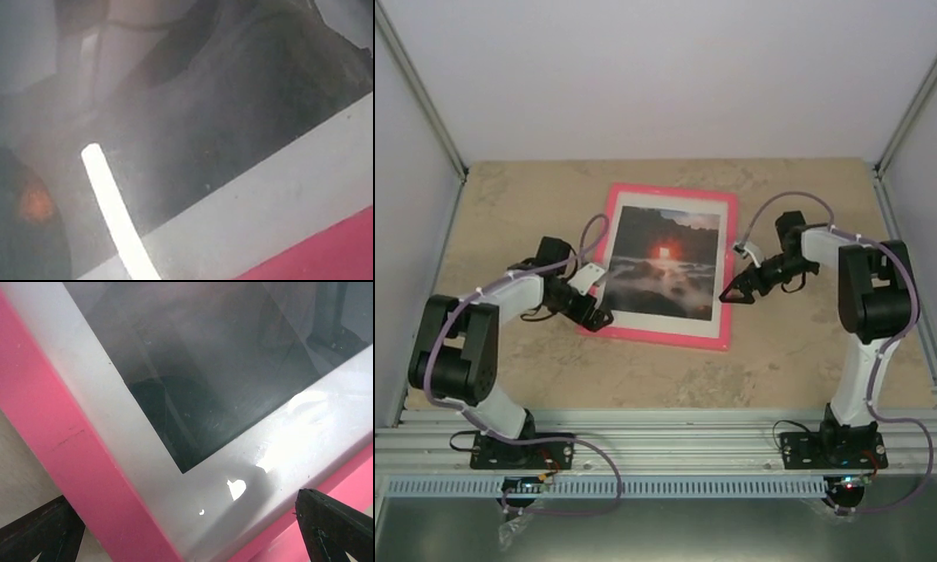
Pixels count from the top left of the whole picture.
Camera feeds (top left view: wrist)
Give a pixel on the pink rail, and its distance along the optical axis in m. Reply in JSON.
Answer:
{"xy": [332, 262], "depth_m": 0.092}

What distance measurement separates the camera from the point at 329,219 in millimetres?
109

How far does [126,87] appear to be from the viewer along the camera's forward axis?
146 mm

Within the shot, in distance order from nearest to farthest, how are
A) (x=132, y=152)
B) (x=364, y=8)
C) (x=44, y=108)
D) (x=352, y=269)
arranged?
(x=352, y=269)
(x=364, y=8)
(x=132, y=152)
(x=44, y=108)

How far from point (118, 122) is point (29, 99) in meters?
0.037

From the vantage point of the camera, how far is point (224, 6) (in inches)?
5.27

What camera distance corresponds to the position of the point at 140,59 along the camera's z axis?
0.146 metres

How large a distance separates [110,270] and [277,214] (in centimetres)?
4.6

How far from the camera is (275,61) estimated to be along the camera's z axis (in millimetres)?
123

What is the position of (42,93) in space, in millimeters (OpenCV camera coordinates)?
(-43, -14, 164)

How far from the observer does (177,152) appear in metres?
0.133

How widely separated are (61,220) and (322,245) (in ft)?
0.259

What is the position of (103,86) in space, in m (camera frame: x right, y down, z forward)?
(-0.023, -0.014, 0.151)

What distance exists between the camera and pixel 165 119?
0.450ft

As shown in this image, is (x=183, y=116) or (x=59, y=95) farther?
(x=59, y=95)

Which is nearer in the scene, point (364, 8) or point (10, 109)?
point (364, 8)

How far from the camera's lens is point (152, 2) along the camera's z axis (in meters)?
0.147

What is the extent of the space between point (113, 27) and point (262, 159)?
0.060 metres
